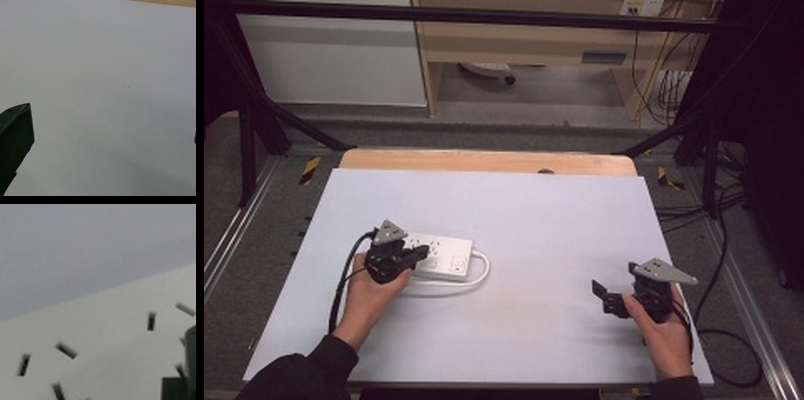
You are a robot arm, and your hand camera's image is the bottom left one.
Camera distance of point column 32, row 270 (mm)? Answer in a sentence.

The z-distance from the camera to point column 32, row 270 is 194 millimetres.

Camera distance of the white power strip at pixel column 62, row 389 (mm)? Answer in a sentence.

The z-distance from the camera to the white power strip at pixel column 62, row 389 is 126 millimetres.

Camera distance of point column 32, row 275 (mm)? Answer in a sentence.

The z-distance from the camera to point column 32, row 275 is 191 millimetres.

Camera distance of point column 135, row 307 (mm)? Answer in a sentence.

The z-distance from the camera to point column 135, row 307 is 145 millimetres.

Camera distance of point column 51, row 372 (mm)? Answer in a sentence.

The z-distance from the camera to point column 51, row 372 is 130 millimetres.

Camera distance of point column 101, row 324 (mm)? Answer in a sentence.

The z-distance from the camera to point column 101, row 324 is 141 millimetres.

